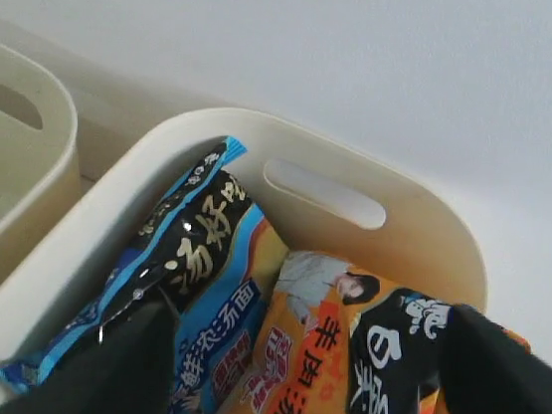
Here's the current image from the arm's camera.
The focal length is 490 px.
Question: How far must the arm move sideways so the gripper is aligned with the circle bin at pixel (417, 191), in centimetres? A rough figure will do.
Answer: right 5 cm

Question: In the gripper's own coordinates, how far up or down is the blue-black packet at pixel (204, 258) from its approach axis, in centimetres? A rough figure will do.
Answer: down 3 cm

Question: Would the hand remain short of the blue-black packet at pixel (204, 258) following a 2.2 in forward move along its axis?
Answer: yes

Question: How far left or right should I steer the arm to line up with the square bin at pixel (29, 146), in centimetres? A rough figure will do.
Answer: left 17 cm

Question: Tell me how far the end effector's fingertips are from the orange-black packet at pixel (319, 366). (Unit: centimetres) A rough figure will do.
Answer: 10 cm

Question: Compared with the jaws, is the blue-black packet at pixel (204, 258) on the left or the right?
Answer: left

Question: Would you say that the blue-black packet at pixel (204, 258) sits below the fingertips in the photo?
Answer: no

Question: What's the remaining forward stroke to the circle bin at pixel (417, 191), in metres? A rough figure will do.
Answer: 0.13 m

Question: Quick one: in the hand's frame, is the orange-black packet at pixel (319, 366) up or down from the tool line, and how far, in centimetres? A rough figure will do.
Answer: down 7 cm

